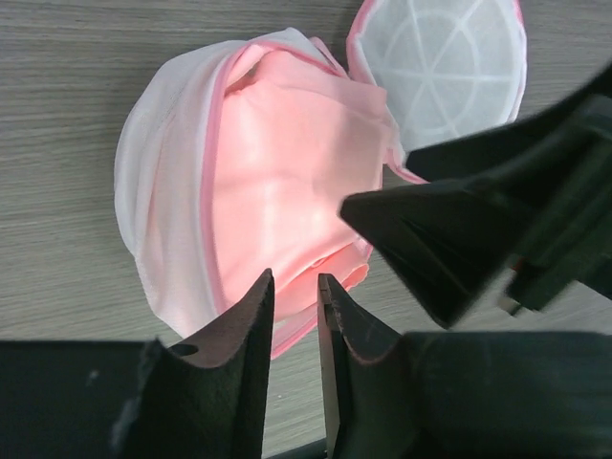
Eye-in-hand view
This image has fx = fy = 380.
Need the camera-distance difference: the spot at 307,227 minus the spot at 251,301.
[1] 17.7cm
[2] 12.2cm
[2]

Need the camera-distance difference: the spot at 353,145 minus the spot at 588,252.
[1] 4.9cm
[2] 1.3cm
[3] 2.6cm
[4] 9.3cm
[4]

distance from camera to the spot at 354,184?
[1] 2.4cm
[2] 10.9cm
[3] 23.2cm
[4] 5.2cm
[3]

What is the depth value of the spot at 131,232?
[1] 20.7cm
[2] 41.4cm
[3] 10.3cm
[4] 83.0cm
[1]

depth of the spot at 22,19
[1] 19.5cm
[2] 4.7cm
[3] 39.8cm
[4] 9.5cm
[1]

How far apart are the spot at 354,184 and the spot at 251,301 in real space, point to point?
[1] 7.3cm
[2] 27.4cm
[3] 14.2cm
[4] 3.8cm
[3]

